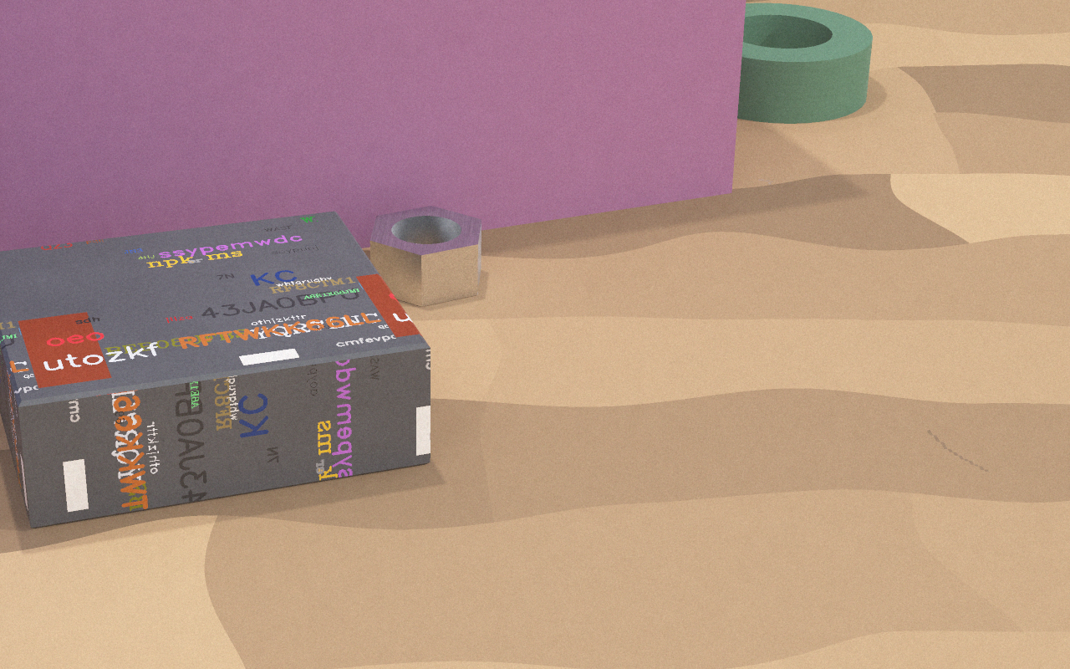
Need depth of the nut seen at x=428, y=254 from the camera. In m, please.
0.472
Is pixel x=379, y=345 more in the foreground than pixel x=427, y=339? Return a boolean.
True
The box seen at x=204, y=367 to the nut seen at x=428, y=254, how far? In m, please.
0.096
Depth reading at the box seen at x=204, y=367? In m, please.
0.388
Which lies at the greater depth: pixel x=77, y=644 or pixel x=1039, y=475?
pixel x=1039, y=475
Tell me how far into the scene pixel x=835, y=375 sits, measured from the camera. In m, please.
0.451
